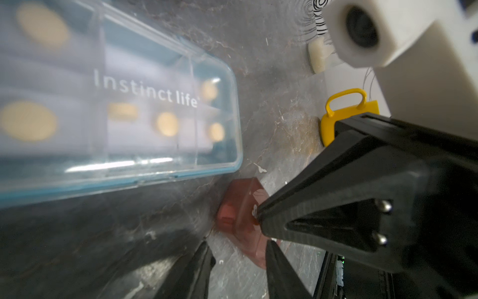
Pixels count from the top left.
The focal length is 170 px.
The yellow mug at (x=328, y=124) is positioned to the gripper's right.
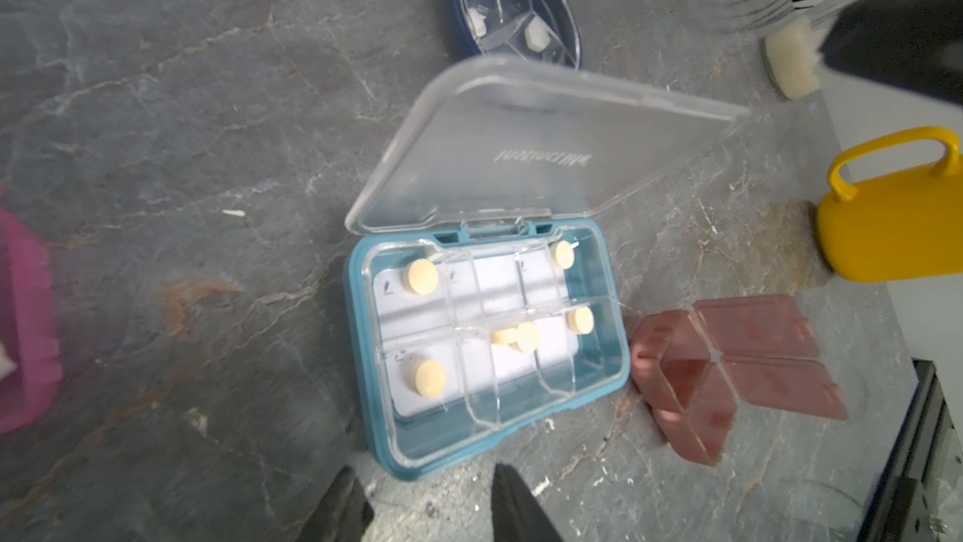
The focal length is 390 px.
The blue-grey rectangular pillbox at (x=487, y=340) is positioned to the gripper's right.
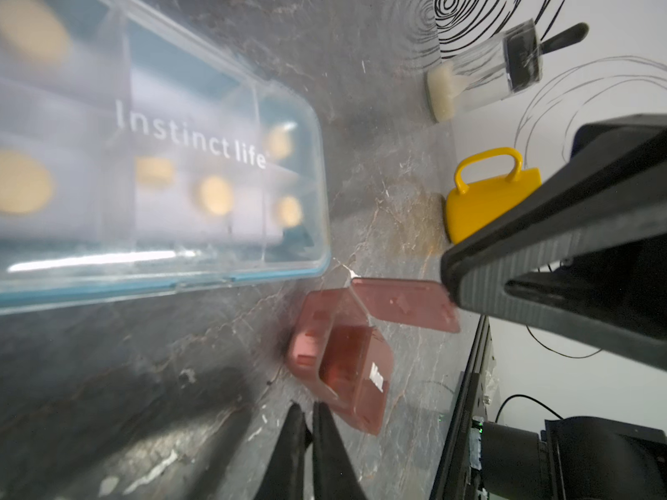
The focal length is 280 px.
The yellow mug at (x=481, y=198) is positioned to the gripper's right.
